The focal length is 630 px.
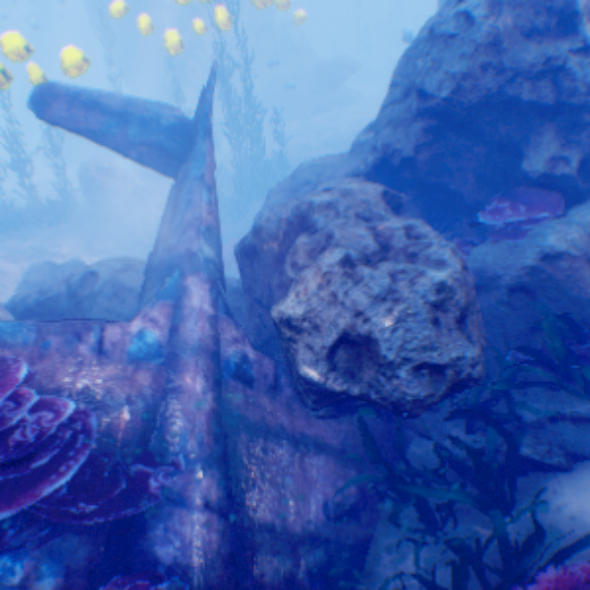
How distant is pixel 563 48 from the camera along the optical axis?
802 cm

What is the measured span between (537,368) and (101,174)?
21165mm

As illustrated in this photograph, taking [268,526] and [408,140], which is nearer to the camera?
[268,526]

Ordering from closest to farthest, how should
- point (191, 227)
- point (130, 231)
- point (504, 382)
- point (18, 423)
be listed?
point (18, 423), point (504, 382), point (191, 227), point (130, 231)

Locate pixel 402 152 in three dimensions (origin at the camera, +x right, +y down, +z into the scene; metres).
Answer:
(1.45, -1.94, 9.26)

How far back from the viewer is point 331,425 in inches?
276

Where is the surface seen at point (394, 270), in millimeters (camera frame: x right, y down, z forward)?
(845, -189, 5690)

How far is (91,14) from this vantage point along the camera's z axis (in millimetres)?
41660

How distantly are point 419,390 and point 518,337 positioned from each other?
109 inches

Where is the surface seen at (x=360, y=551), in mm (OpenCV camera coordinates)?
(672, 2698, 6414)

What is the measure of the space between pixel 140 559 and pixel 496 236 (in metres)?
5.47

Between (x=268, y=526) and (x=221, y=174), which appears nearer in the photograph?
(x=268, y=526)

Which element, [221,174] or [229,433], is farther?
[221,174]

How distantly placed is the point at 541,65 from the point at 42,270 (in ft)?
38.5

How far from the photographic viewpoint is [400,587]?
6026 millimetres

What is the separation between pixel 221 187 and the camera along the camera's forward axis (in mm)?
27612

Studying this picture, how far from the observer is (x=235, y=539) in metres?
5.66

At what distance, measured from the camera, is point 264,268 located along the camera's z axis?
7.79 m

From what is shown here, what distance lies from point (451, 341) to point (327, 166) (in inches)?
263

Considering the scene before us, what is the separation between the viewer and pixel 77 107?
9.73 meters

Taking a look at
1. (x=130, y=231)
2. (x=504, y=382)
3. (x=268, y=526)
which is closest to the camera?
(x=268, y=526)

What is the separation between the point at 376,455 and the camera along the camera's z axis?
6170 millimetres

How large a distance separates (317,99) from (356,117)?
15.0 ft
